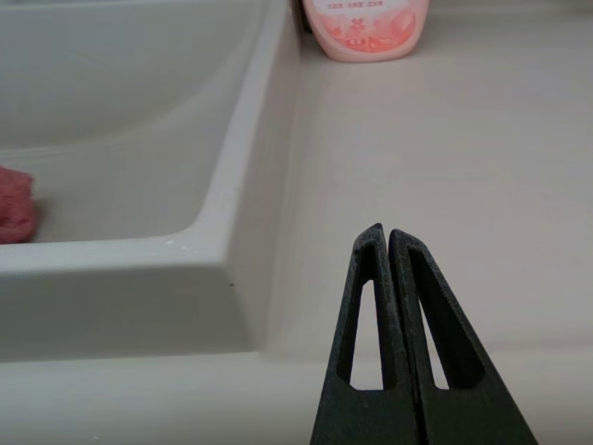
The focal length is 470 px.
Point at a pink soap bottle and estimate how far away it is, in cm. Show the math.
Pixel: (365, 30)
Edge pixels: (313, 30), (421, 30)
Size in pixels = 421 - 313 = 108 px
Actual size: about 9.2 cm
Distance from the camera = focal length * actual size / size in pixels = 470 * 9.2 / 108 = 40.0 cm
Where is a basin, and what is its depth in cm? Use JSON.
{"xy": [123, 97], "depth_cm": 42.1}
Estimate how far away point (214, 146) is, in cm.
36.4
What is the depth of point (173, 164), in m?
0.385
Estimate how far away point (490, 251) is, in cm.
24.9
